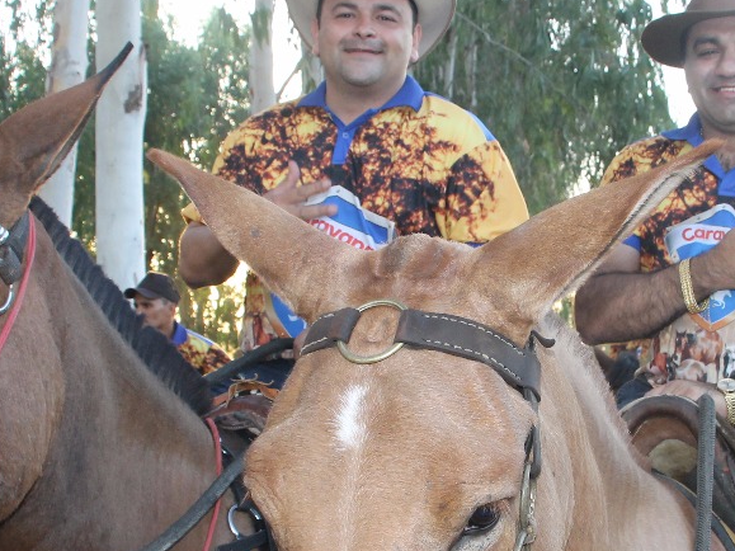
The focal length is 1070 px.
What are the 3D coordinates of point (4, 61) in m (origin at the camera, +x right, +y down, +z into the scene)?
(-6.36, -3.73, 19.97)

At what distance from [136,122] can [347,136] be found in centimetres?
611

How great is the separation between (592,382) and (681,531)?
0.42 meters

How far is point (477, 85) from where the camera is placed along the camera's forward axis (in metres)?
13.6

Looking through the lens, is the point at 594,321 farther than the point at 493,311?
Yes

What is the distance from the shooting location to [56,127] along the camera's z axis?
8.07 feet

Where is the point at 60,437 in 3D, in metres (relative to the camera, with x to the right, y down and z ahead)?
(-0.69, 0.37, 2.48)

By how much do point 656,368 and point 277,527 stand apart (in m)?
1.94

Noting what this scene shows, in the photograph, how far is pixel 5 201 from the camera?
8.06 ft

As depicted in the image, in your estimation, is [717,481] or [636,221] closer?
[636,221]

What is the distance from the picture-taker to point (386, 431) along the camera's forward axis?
1483mm

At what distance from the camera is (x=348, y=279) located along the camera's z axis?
1825 mm

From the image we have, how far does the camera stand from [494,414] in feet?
5.08

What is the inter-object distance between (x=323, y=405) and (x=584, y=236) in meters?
0.50

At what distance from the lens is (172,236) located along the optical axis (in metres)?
22.0

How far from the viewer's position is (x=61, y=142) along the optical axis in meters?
2.44

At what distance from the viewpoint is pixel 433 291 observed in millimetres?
1729

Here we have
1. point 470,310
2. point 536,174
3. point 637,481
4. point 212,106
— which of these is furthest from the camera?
point 212,106

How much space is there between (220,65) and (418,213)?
20.0 meters

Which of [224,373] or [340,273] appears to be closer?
[340,273]

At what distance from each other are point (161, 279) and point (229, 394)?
17.9ft

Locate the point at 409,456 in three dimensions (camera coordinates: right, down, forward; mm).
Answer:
(58, 249, 1457)

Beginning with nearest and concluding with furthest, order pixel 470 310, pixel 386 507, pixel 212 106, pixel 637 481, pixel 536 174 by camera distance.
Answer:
pixel 386 507, pixel 470 310, pixel 637 481, pixel 536 174, pixel 212 106
